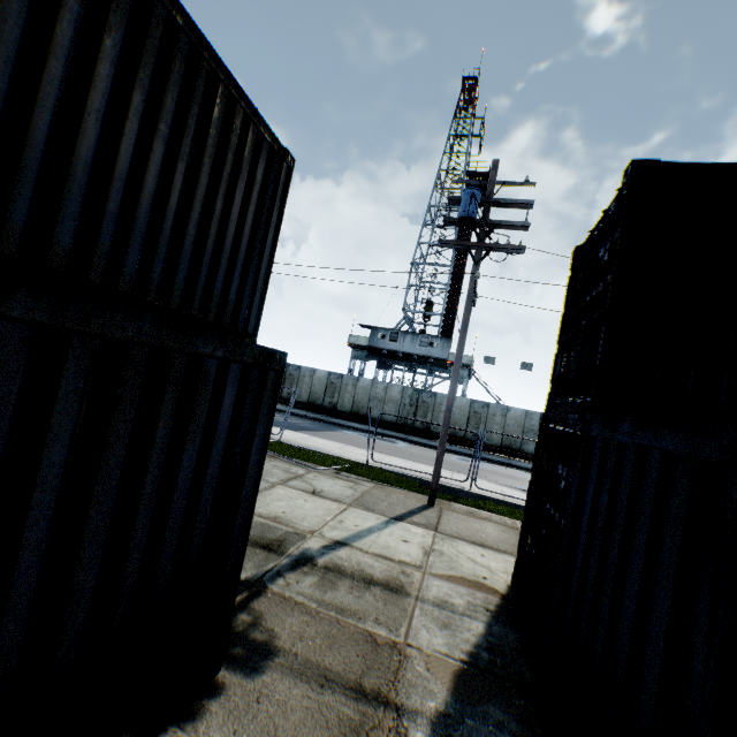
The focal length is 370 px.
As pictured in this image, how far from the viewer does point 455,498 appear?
11828 millimetres

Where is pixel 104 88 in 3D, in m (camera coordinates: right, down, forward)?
(-2.14, -2.27, 2.99)

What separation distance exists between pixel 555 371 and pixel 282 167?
220 inches

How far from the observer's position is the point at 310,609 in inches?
179

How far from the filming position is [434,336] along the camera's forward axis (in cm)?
3069

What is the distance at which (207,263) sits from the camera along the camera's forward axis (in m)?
4.39

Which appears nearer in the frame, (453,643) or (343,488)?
(453,643)

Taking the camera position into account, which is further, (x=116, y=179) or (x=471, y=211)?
(x=471, y=211)

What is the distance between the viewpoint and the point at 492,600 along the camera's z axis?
223 inches

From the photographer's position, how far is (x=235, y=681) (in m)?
3.33

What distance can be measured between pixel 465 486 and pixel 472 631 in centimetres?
886

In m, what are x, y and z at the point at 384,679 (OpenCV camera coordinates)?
(0.16, 3.12, 3.69)

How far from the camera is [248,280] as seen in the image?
5.17 meters

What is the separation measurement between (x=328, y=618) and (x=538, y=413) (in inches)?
926

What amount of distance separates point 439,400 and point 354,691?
23698 mm

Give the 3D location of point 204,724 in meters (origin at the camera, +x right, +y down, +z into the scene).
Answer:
(-1.28, 2.79, 2.88)

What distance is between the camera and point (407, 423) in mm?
27031

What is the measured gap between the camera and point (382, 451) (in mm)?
18328

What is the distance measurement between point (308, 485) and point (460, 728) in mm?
6780

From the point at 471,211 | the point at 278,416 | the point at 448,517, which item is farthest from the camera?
the point at 278,416

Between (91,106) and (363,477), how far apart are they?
10.7 metres

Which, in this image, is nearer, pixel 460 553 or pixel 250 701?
pixel 250 701

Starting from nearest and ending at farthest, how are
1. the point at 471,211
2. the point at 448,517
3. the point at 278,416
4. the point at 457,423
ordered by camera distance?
the point at 448,517
the point at 471,211
the point at 278,416
the point at 457,423
